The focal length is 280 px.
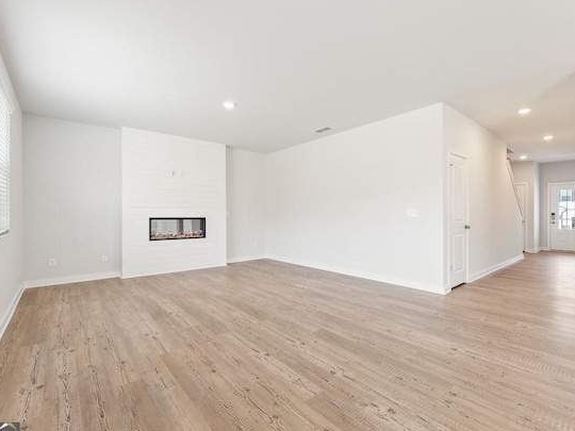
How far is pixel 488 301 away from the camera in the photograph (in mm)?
3651

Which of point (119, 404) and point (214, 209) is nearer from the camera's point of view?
point (119, 404)

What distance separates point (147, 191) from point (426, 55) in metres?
5.01

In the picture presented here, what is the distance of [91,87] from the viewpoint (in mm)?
3640

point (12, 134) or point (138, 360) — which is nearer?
point (138, 360)

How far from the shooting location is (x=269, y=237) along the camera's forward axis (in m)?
7.49

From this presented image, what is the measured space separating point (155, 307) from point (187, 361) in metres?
1.59

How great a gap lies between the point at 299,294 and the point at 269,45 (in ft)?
10.3

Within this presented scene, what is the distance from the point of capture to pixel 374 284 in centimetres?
460

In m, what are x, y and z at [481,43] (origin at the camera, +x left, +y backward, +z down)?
(-1.81, -2.61, -1.60)

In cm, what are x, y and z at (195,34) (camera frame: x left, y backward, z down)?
(82, -257, -162)

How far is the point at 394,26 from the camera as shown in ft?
7.89

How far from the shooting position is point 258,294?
13.6 ft

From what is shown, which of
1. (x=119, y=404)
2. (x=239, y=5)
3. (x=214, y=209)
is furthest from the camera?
(x=214, y=209)

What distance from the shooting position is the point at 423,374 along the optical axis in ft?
6.62

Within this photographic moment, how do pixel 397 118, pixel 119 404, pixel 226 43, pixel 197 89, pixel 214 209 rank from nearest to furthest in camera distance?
1. pixel 119 404
2. pixel 226 43
3. pixel 197 89
4. pixel 397 118
5. pixel 214 209

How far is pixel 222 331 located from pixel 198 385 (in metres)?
0.90

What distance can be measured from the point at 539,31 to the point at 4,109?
215 inches

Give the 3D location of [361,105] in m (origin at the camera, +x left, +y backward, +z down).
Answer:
(-1.11, -4.20, -1.63)

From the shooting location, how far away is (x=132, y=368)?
2147mm

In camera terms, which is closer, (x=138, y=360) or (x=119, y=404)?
(x=119, y=404)

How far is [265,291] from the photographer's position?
4303 millimetres

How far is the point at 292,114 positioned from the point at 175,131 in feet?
7.96
